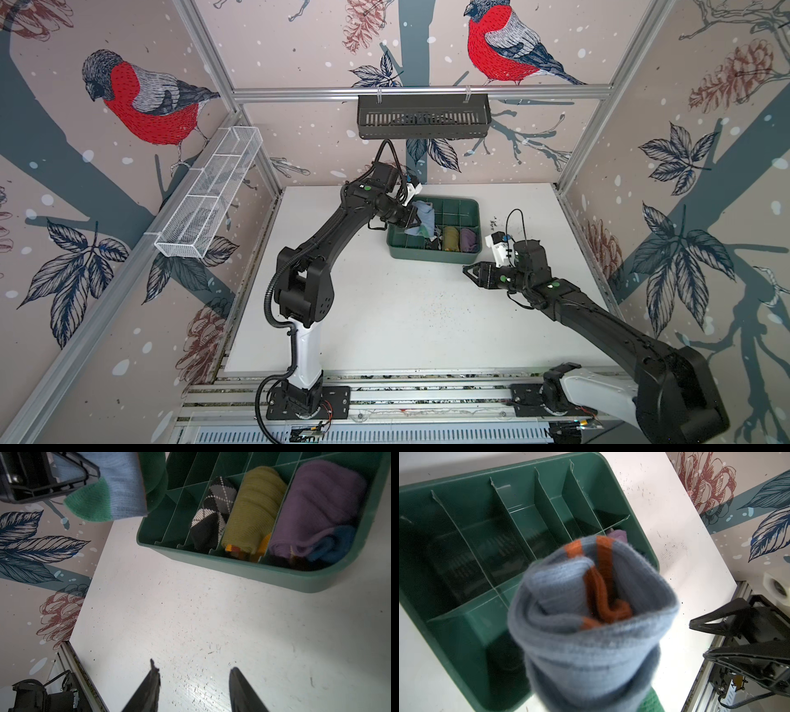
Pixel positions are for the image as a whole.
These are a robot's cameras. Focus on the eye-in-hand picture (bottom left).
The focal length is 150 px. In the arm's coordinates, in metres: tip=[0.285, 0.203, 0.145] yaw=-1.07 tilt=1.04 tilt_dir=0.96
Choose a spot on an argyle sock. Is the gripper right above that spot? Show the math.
Argyle sock: pixel (212, 512)
Where the gripper would land: (257, 666)
Gap right in the picture: about -0.001 m
Gap up in the picture: about 0.171 m
Picture right, in the arm's axes = (cos(yaw), sin(yaw)) = (cos(-1.07), sin(-1.07)) = (0.480, -0.877)
Picture up, in the arm's axes = (-sin(yaw), cos(yaw)) = (0.877, 0.480)
Move = gap right * picture right + gap up * picture up = -0.001 * (0.480, -0.877) + 0.171 * (0.877, 0.480) = (0.149, 0.083) m
Target = tip + move = (0.285, 0.203) + (0.149, 0.083) = (0.434, 0.286) m
Length of the move = sqrt(0.149^2 + 0.083^2) = 0.171 m
Lined up (within 0.02 m)? 0.171 >= 0.02, so no
